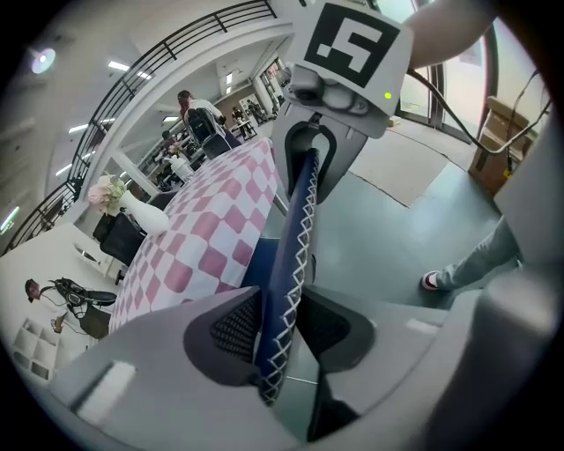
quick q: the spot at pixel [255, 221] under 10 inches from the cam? no
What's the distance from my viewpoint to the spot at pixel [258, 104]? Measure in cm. roughly 488 centimeters
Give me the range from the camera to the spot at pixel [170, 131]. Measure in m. roughly 2.44 meters
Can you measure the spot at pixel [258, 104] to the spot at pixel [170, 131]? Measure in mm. roughly 4378 millimeters
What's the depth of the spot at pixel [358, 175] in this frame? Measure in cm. roughly 117 centimeters
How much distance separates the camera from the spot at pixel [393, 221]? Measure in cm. roughly 78 centimeters
